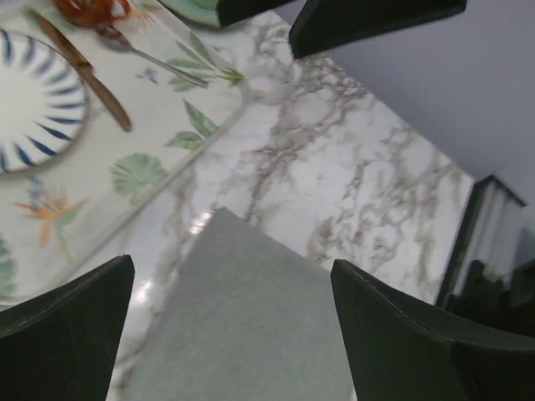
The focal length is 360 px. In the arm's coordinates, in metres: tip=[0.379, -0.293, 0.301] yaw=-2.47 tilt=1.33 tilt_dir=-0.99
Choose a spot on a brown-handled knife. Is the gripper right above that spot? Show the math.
Brown-handled knife: at (89, 77)
Spot straight below the gripper: (151, 342)
Error right in the image ≈ -0.119 m
Error up in the image ≈ 0.326 m
Image right, in the arm's axes = (cos(yaw), sin(yaw)) = (cos(-2.47), sin(-2.47)) = (-0.783, -0.622)
Image up, in the arm's axes = (-sin(yaw), cos(yaw)) = (0.622, -0.783)
Move = error right * image right + error up * image up = -0.119 * (-0.783, -0.622) + 0.326 * (0.622, -0.783) = (0.296, -0.181) m
Goal = tip + move = (0.379, -0.293) + (0.296, -0.181) = (0.675, -0.474) m
Distance to move = sqrt(0.296^2 + (-0.181)^2) = 0.347 m
Lined up (within 0.02 m)? 0.347 >= 0.02, so no
